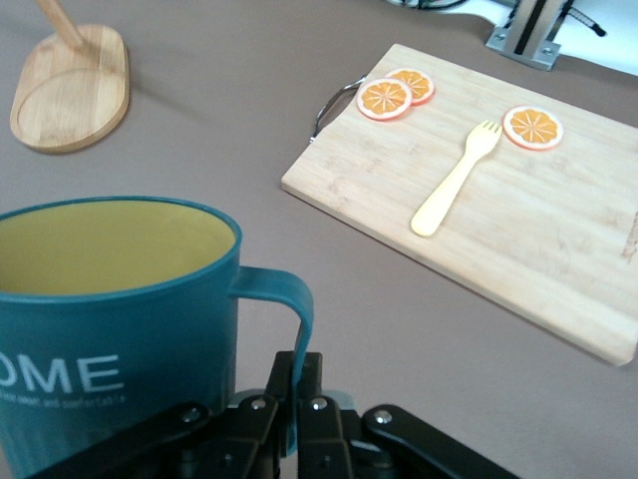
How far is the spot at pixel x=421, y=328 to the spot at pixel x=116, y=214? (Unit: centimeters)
Approx. 25.5 centimeters.
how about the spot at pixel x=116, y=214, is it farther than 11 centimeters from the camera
Yep.
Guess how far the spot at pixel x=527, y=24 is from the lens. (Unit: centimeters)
Approx. 42.4 centimeters.
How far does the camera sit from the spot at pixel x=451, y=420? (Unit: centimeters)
Approx. 29.2 centimeters.
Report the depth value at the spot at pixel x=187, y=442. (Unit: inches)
Approx. 4.1 inches.
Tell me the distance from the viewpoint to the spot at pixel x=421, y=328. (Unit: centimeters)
Approx. 32.5 centimeters.
